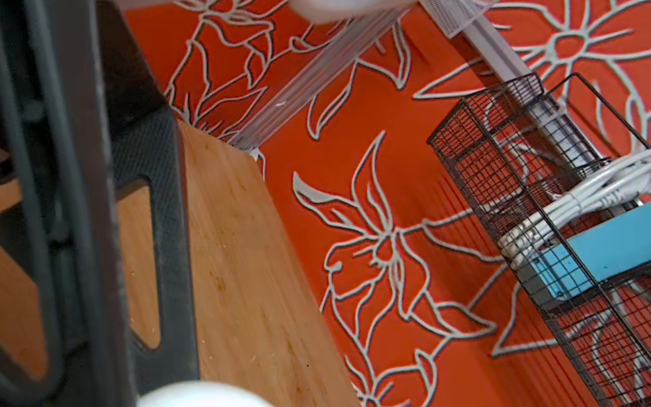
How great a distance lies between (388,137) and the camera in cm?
83.2

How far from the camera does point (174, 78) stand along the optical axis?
0.751m

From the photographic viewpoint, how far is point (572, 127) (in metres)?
0.692

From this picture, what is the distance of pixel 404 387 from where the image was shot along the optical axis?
72.8cm

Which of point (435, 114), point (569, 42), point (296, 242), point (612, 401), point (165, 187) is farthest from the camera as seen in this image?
point (296, 242)

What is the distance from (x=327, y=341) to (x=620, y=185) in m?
0.393

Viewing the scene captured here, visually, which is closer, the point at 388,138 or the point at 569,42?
the point at 569,42

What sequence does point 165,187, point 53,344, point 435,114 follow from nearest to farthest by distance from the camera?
1. point 53,344
2. point 165,187
3. point 435,114

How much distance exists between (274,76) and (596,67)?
0.452 metres

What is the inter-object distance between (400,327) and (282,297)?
0.189m

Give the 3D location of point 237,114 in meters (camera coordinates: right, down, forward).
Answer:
(-0.173, -0.158, 0.897)

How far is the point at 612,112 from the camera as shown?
2.287ft

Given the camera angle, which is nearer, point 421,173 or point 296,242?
point 421,173

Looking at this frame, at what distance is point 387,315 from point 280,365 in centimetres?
23.2

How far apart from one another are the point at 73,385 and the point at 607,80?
764 mm

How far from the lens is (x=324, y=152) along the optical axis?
0.879 m

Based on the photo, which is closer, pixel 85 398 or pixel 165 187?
pixel 85 398

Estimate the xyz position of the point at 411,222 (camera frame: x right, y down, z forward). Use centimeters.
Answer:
(12.1, 3.1, 78.2)

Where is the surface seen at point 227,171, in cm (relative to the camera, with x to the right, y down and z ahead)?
(-16.8, -5.1, 77.8)

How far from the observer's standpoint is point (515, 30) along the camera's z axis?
30.47 inches

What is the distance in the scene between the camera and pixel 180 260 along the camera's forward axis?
12.9 centimetres

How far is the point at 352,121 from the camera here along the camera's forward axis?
86.8cm

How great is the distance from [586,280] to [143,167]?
1.593 feet
